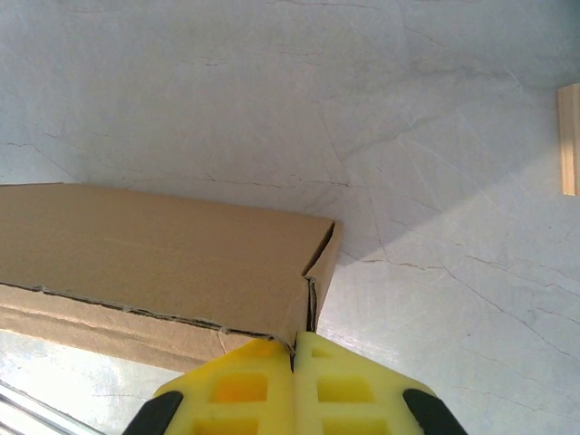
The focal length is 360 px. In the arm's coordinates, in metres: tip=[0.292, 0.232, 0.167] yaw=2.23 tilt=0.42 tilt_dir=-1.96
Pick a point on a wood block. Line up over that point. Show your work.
Wood block: pixel (570, 140)
Where the gripper would land: (339, 247)
Offset right in the image ≈ 0.127 m
Offset up in the image ≈ 0.066 m
Image right, in the arm's axes = (cos(yaw), sin(yaw)) = (cos(2.23), sin(2.23)) = (-0.612, 0.790)
Image up, in the arm's axes = (-sin(yaw), cos(yaw)) = (-0.790, -0.612)
Move = offset right × image right + offset up × image up = 0.127 × (-0.612, 0.790) + 0.066 × (-0.790, -0.612) = (-0.130, 0.060) m
Target = tip + move = (0.292, 0.232) + (-0.130, 0.060) = (0.162, 0.292) m
Length of the move = √((-0.130)² + 0.060²) = 0.143 m
Lined up already (within 0.02 m)? 0.143 ≥ 0.02, so no
